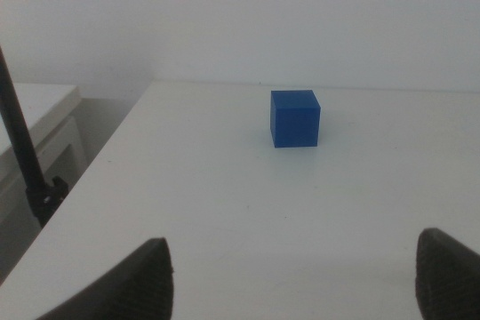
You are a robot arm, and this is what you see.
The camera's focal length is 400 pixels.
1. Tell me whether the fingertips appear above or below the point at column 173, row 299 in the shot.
Above
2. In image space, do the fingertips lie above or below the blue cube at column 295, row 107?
Below
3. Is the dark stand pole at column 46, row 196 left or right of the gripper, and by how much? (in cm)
Left by 27.8 centimeters
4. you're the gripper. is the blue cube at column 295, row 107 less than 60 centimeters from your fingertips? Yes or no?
Yes
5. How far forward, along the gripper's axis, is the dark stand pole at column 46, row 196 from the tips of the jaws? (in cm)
Approx. 32.1 centimeters
